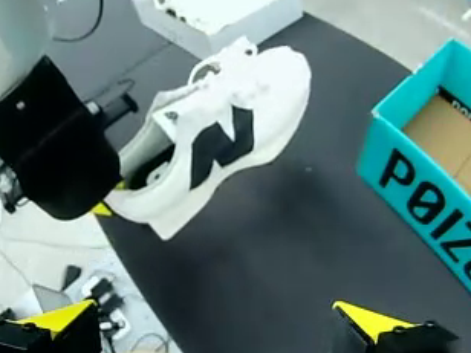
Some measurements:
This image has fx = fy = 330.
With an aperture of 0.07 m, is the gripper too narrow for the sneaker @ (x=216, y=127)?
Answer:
yep
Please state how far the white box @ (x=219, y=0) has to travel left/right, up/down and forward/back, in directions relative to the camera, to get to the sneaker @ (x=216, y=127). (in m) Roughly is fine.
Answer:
0.01 m to the left, 0.42 m down, 0.39 m back
